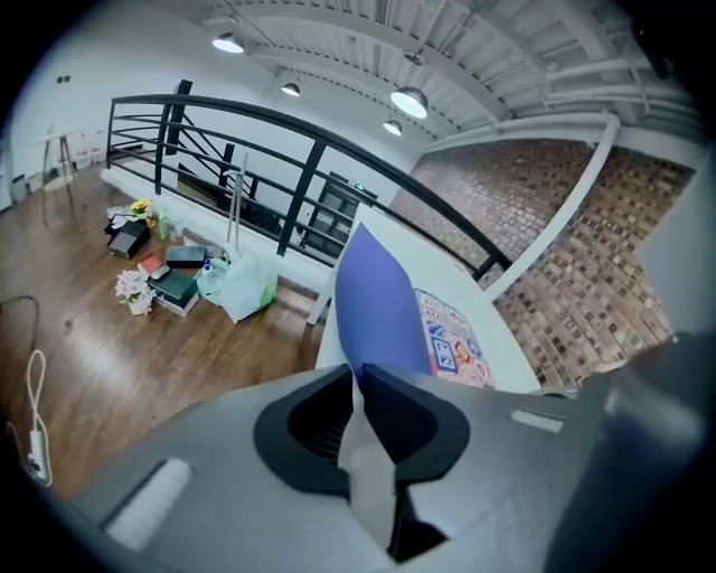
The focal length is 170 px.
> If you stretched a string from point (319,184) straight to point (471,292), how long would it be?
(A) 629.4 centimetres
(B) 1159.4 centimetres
A
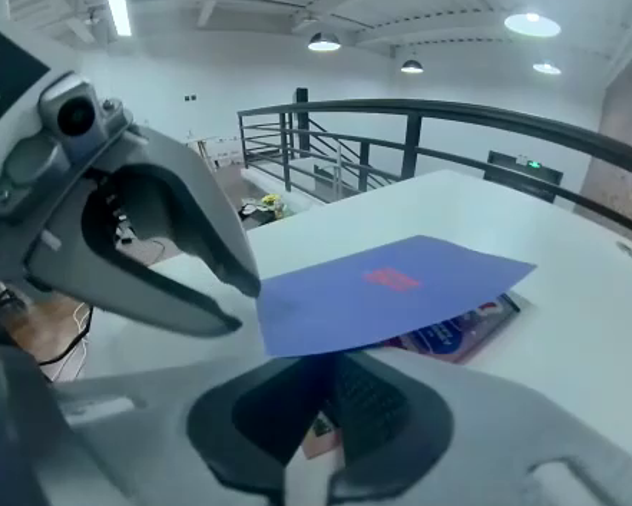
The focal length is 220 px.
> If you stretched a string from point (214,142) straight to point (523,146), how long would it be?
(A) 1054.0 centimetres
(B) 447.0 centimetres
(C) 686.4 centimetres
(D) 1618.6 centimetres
C
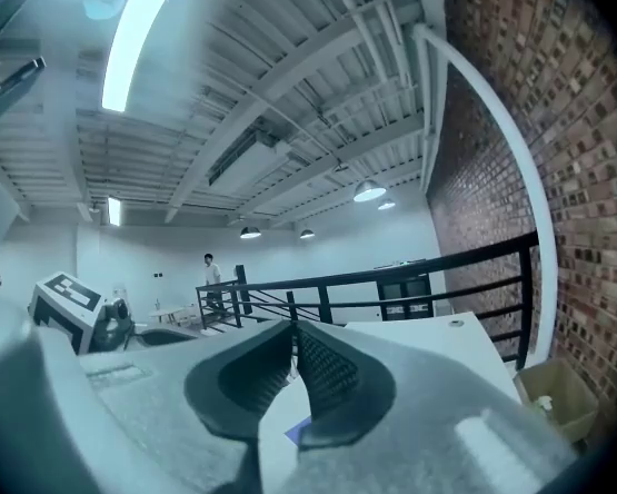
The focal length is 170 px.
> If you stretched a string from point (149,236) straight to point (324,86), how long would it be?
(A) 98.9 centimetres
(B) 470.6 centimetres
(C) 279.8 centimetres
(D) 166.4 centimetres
B
